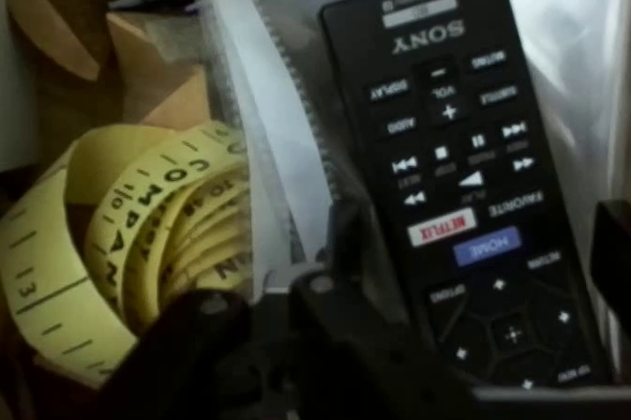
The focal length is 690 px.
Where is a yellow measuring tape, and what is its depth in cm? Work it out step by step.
Pixel: (158, 178)
Edges: (12, 315), (244, 153)
Apparent size = √((244 − 12)² + (315 − 153)²) = 283 px
Real size ≈ 5.6 cm
Depth = focal length × real size / apparent size = 690 × 5.6 / 283 = 13.7 cm
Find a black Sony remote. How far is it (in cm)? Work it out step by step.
Pixel: (429, 61)
Edges: (379, 215), (553, 168)
Apparent size = √((553 − 379)² + (215 − 168)²) = 180 px
Real size ≈ 4.3 cm
Depth = focal length × real size / apparent size = 690 × 4.3 / 180 = 16.5 cm
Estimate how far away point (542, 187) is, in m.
0.16
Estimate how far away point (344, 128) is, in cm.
15.7
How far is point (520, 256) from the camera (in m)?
0.16
